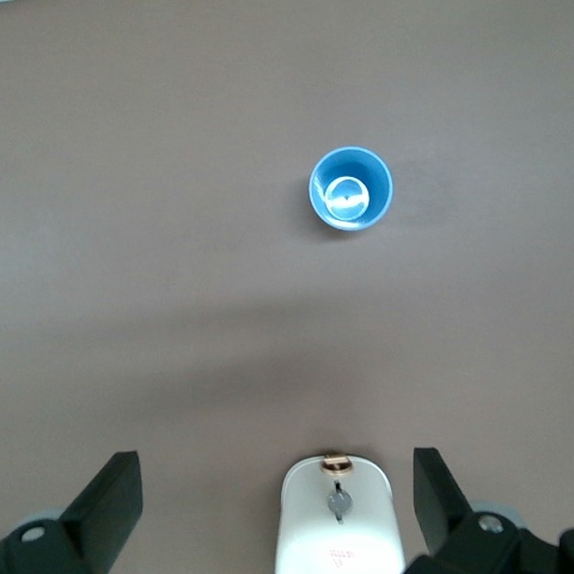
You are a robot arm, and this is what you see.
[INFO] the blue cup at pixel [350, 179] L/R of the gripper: right
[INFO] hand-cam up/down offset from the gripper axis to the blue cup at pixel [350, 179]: up by 14.3 centimetres
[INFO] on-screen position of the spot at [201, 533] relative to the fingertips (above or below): below
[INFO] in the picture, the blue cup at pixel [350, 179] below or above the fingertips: above
